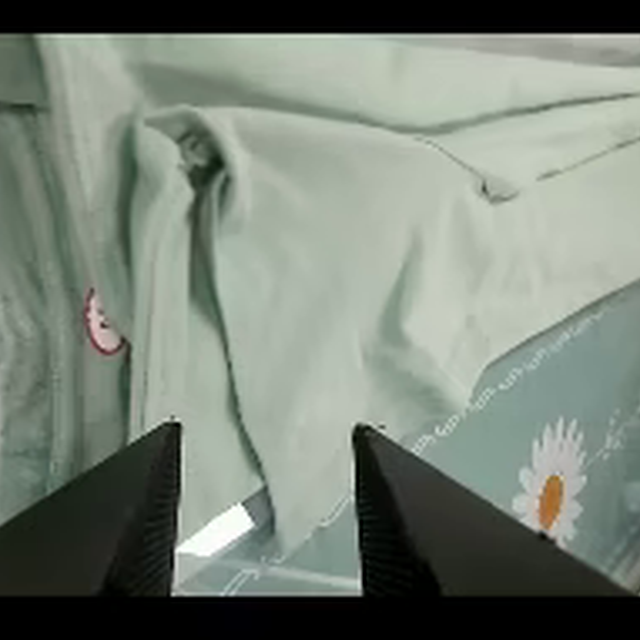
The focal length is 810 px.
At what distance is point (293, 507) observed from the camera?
35.9 cm

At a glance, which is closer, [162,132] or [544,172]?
[162,132]

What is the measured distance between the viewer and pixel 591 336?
0.599 m

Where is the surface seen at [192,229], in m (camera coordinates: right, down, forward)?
(-0.047, -0.034, 0.298)

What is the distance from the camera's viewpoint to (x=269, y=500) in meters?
0.346

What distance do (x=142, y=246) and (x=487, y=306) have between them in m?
0.256

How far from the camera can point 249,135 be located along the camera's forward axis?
0.313 m

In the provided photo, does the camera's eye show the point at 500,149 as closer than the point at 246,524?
No

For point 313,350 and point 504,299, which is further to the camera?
point 504,299

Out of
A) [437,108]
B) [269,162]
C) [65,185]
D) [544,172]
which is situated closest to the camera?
[65,185]

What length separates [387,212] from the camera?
1.270 feet

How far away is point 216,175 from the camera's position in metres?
0.302

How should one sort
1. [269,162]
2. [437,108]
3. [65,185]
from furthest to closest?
1. [437,108]
2. [269,162]
3. [65,185]

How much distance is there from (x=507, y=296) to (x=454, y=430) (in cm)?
9.2

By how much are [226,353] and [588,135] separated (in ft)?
1.092

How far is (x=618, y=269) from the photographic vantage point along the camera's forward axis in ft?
2.019

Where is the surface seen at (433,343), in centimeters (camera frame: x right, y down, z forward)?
(6.1, 1.3, 43.3)

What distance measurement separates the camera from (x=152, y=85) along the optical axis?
275 millimetres

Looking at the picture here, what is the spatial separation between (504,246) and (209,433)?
0.801 ft

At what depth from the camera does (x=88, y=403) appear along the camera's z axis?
0.268m

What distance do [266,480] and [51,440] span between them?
0.110 m

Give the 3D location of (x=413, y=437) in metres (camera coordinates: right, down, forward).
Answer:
(0.050, 0.062, 0.430)

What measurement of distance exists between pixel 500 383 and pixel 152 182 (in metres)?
0.291
